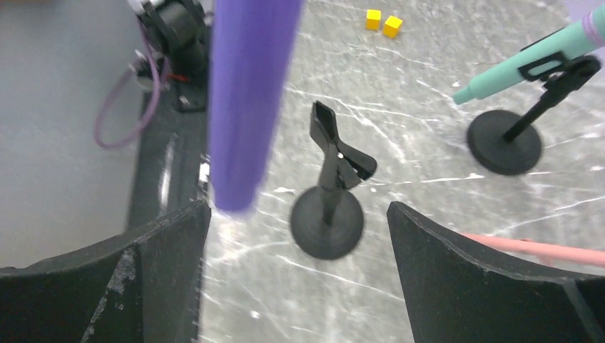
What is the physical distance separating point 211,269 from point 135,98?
337 mm

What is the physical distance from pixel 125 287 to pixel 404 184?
44.4 cm

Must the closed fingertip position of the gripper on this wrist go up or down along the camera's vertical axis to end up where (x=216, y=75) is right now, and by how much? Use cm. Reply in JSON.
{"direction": "up", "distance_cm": 5.8}

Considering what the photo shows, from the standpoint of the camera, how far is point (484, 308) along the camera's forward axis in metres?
0.068

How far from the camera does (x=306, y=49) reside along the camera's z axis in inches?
23.32

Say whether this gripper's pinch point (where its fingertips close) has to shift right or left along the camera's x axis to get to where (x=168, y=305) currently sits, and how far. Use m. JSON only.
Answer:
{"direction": "left", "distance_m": 0.044}

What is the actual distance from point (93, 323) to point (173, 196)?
432 mm

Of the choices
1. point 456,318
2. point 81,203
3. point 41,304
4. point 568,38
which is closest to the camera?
point 41,304

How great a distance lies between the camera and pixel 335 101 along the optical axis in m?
0.543

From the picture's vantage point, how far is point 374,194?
474 mm

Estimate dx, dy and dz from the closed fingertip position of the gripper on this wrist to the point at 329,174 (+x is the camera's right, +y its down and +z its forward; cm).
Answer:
(2.4, -1.5, 11.3)

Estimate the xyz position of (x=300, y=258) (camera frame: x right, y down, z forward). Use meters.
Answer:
(-0.011, 0.124, 0.438)

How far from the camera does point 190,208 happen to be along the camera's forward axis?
131 millimetres

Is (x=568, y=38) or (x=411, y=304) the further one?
(x=568, y=38)

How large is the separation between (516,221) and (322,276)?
29.8cm

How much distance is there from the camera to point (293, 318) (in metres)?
0.408

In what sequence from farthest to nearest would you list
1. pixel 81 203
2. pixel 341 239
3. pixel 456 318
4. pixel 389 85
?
pixel 389 85 > pixel 81 203 > pixel 341 239 > pixel 456 318

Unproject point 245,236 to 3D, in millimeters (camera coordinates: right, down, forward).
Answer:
(-91, 96, 452)

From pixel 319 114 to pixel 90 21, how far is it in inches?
25.17

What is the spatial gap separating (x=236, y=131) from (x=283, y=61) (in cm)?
3.8

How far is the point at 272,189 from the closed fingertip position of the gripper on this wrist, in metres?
0.335

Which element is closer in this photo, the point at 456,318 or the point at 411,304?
the point at 456,318

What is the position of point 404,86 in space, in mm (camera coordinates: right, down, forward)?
(174, -151, 554)

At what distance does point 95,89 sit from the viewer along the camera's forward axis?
557 mm

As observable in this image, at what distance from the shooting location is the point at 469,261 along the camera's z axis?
0.254 feet

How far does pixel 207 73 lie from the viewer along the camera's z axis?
0.557 m

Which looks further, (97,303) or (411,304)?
(411,304)
